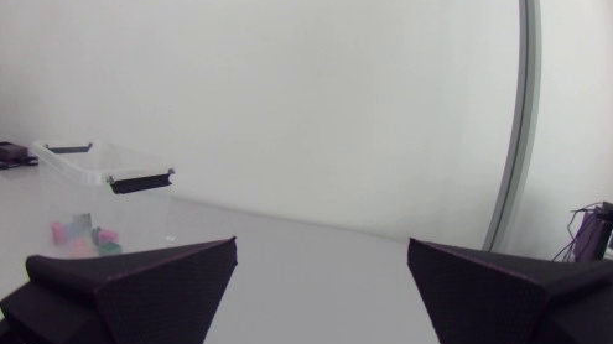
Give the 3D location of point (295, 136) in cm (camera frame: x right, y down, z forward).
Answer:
(-3.2, -9.8, 78.4)

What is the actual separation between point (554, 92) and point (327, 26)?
943mm

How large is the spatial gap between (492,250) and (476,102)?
47.8cm

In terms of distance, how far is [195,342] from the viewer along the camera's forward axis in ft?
0.223

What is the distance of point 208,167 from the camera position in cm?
79.1

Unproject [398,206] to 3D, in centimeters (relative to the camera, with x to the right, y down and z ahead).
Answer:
(27.8, 10.4, 82.3)

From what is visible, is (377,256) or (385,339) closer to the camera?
(385,339)

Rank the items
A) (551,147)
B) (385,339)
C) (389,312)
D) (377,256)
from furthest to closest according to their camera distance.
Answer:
(551,147), (377,256), (389,312), (385,339)

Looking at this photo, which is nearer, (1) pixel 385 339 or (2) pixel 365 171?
(1) pixel 385 339

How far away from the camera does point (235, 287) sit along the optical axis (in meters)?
0.415

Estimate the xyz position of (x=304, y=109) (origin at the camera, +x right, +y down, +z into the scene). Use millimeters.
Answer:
(-8, -174, 773)

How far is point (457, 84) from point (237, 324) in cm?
86.7

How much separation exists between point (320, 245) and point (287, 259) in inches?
4.70

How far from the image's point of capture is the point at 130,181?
310 mm

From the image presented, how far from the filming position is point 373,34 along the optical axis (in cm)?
74.3

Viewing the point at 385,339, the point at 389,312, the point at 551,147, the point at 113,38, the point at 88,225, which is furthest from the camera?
the point at 551,147

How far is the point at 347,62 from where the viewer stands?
755 millimetres

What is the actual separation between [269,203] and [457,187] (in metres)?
0.598

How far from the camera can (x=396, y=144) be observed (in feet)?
2.607

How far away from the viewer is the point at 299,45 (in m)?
0.744

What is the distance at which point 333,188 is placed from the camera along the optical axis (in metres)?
0.810

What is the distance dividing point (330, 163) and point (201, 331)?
736 millimetres
